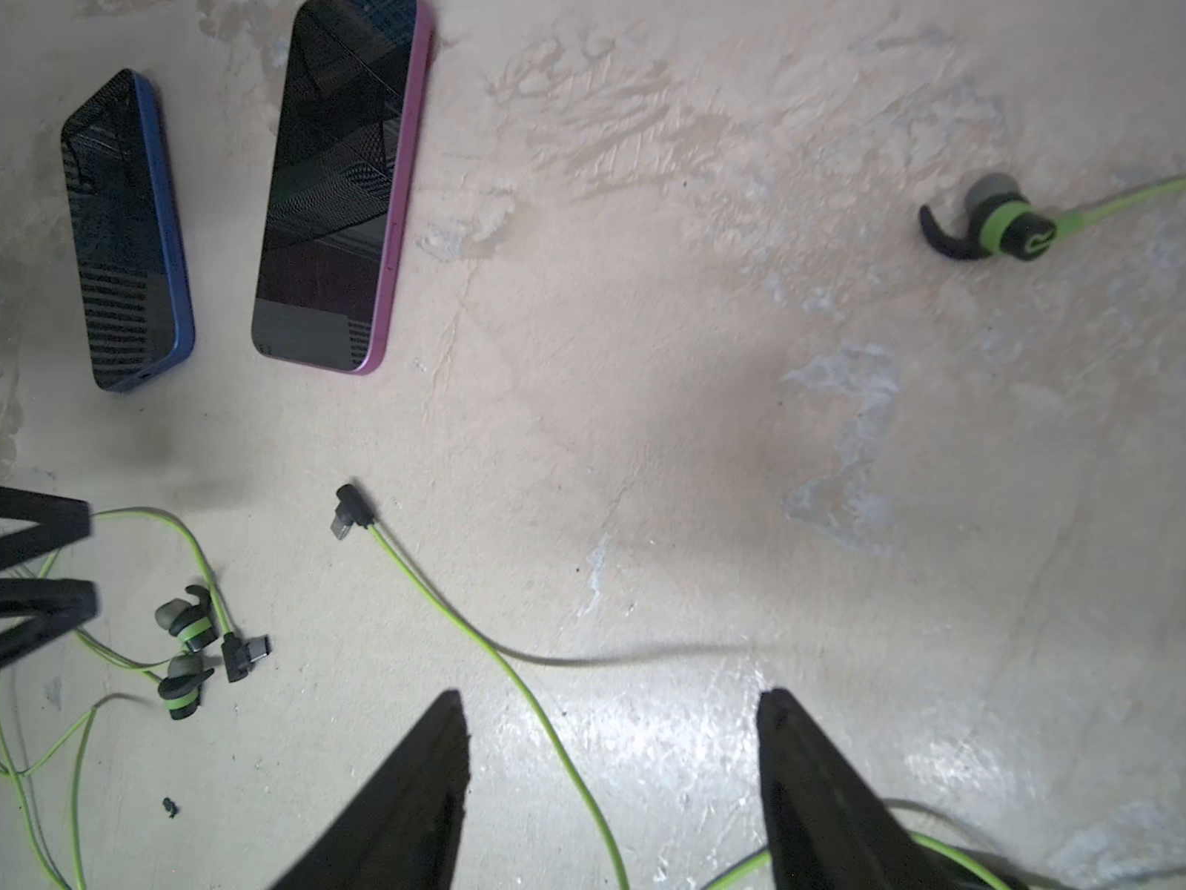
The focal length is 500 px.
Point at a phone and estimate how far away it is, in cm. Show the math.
Location: (115, 153)
Endpoints: (105, 84), (147, 379)
Apparent span = sqrt((147 - 105)^2 + (379 - 84)^2) = 298 px
True span: about 15.3 cm
Depth = focal length * true span / apparent span = 500 * 15.3 / 298 = 25.7 cm
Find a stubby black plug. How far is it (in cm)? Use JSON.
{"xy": [352, 511], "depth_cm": 20.8}
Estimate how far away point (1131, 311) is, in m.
0.13
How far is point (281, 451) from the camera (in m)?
0.23
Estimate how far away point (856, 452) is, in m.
0.15
